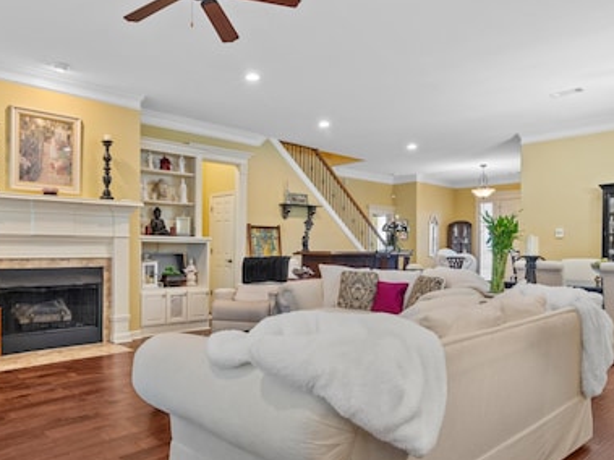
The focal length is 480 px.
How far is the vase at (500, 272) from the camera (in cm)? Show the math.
Edge pixels: (501, 252), (498, 293)
True span ≈ 29.8 cm
Apparent span = √((501 − 498)² + (293 − 252)²) = 41 px
Depth = focal length × true span / apparent span = 480 × 29.8 / 41 = 348.9 cm
